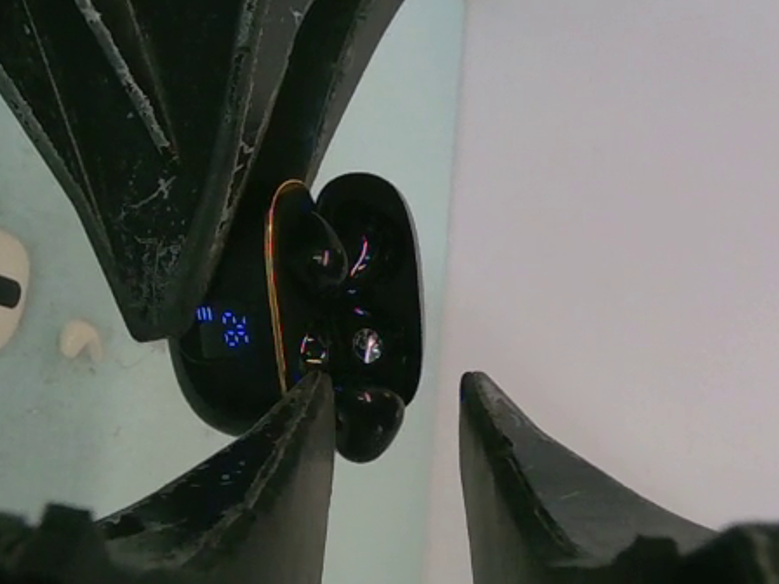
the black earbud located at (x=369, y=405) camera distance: 6.1 inches.
